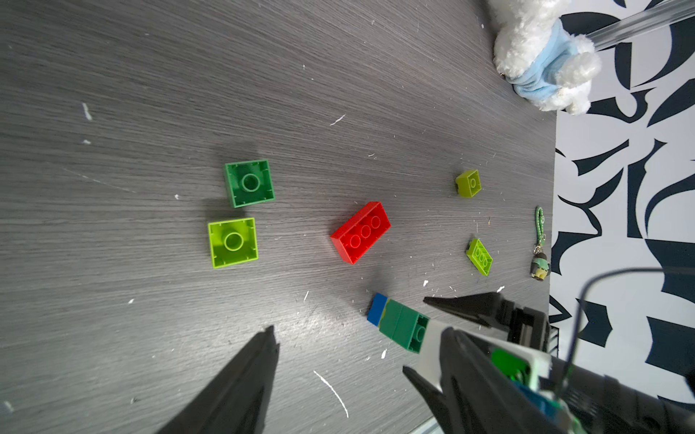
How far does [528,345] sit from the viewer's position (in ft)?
0.655

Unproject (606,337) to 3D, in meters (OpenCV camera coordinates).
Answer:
(0.629, 0.303, 0.603)

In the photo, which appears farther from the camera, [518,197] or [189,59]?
[518,197]

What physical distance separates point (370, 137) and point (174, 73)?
7.30 inches

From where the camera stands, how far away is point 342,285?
0.267 m

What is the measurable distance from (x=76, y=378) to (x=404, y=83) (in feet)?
1.262

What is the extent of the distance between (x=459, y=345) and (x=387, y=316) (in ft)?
0.633

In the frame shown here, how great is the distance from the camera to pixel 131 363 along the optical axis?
0.168m

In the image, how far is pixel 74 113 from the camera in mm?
151

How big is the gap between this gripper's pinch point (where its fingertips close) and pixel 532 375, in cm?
14.4

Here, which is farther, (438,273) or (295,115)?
(438,273)

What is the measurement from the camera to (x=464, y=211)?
1.313 ft

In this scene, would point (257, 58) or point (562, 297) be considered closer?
point (257, 58)

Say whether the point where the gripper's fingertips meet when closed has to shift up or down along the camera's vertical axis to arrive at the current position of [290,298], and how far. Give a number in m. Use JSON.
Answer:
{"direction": "down", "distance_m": 0.030}

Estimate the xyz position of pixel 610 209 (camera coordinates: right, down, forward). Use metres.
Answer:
(0.646, 0.003, 0.609)

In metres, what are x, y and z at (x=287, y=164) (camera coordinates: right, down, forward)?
(-0.062, -0.039, 0.228)

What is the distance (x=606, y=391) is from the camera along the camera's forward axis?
15.2 centimetres

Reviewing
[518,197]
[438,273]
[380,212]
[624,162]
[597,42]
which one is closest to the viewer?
[380,212]

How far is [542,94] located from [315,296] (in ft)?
1.724

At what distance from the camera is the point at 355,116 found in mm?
272

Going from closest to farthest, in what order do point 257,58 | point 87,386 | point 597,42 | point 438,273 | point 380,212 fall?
point 87,386
point 257,58
point 380,212
point 438,273
point 597,42

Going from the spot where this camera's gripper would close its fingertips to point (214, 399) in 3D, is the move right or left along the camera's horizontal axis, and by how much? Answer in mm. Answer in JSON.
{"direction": "left", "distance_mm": 38}

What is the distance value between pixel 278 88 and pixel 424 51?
0.224 m

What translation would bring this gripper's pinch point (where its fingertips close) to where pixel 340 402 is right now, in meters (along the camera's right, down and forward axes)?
(-0.015, 0.151, 0.173)

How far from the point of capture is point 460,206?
393mm

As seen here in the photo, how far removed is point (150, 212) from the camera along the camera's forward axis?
0.566 ft

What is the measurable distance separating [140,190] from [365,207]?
19.0 cm
